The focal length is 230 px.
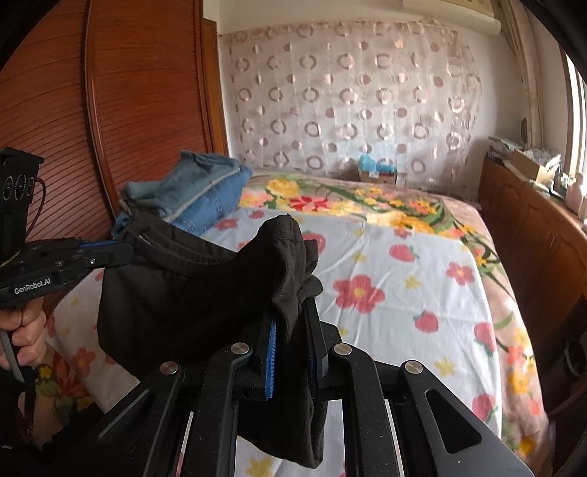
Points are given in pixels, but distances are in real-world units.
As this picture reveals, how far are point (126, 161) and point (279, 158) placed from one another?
1.587 m

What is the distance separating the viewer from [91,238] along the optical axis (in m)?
0.655

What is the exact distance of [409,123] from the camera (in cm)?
158.8

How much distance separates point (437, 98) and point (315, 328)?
2.087 meters

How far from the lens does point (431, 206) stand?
1.115 m

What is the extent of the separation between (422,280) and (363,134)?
1.831m

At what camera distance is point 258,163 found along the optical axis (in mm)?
2258

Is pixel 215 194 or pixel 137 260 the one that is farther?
pixel 215 194

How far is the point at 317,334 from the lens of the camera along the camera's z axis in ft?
0.278

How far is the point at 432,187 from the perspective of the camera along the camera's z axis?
1746 millimetres

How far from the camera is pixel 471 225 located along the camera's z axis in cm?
92.9

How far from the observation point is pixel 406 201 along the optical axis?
1.160 metres

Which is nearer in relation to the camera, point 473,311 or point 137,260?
point 137,260

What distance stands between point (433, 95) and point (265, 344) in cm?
209.9

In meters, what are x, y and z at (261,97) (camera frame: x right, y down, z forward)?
(-0.289, -1.317, 1.860)

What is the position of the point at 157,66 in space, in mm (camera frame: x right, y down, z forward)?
(-636, -823, 721)

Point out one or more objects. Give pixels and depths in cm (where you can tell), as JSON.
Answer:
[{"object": "wooden wardrobe", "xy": [107, 107]}, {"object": "pants", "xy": [189, 295], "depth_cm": 15.5}]

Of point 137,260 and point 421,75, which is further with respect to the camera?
point 421,75
